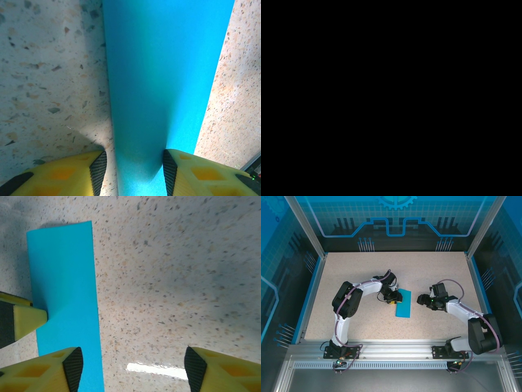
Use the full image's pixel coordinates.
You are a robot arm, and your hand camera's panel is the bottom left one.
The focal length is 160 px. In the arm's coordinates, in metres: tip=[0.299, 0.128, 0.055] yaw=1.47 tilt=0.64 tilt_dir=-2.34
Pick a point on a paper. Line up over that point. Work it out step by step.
Paper: at (65, 277)
Spot straight below the gripper: (162, 332)
Gap right in the image ≈ -0.117 m
Gap up in the image ≈ 0.048 m
Image right, in the arm's axes = (cos(yaw), sin(yaw)) = (cos(1.47), sin(1.47)) = (0.101, 0.995)
Image up, in the arm's axes = (-sin(yaw), cos(yaw)) = (-0.995, 0.101)
Move = gap right * image right + gap up * image up = -0.117 * (0.101, 0.995) + 0.048 * (-0.995, 0.101) = (-0.060, -0.112) m
Target = tip + move = (0.299, 0.128) + (-0.060, -0.112) = (0.239, 0.016) m
Length of the move = sqrt((-0.060)^2 + (-0.112)^2) = 0.127 m
Lined up to begin with (within 0.02 m)? 0.127 >= 0.02, so no
